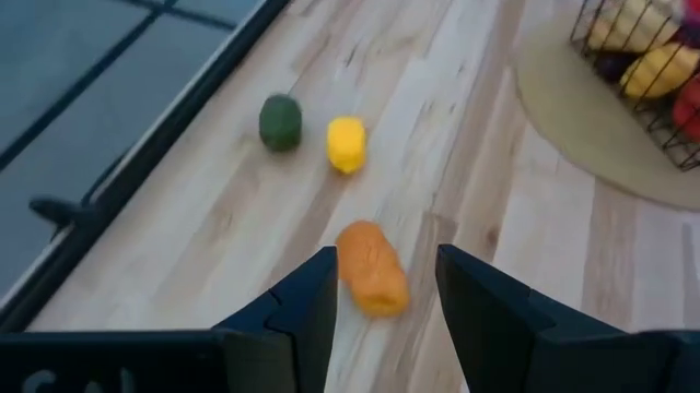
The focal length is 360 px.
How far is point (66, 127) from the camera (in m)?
1.598
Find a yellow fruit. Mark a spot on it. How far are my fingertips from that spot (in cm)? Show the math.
Where the fingertips would meet: at (386, 262), depth ≈ 11.0 cm
Yellow fruit: at (346, 129), depth ≈ 39.6 cm
Ahead = object depth - fingertip depth = 39.6 - 11.0 = 28.6 cm
Right of the fingertips ≈ -1.8 cm
Down from the fingertips ≈ -9.8 cm
Total distance = √(ahead² + right² + down²) = √(28.6² + (-1.8)² + (-9.8)²) = 30.3 cm
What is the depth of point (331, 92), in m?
0.483
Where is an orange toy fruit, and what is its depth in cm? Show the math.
Location: (373, 276)
Edges: (353, 224), (387, 316)
Size in pixels = √((387 - 353)² + (316 - 224)²) = 98 px
True size ≈ 8.9 cm
Depth = focal length × true size / size in pixels = 360 × 8.9 / 98 = 32.7 cm
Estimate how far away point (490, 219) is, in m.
0.387
